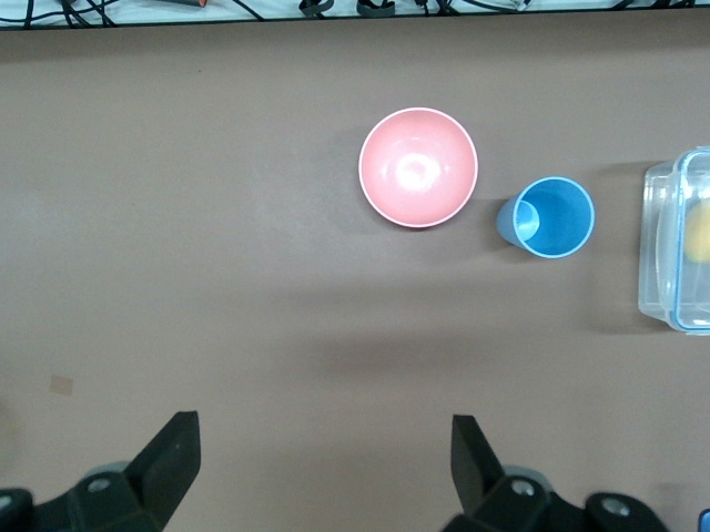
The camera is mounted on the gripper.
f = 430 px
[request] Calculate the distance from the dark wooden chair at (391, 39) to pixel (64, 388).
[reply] I don't see the dark wooden chair anywhere in the frame.
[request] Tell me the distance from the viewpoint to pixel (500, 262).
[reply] 54.2 centimetres
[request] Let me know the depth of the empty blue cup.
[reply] 50.9 centimetres
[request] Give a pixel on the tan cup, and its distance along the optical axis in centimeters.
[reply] I don't see any tan cup in this image.
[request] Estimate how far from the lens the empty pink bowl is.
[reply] 52.2 centimetres
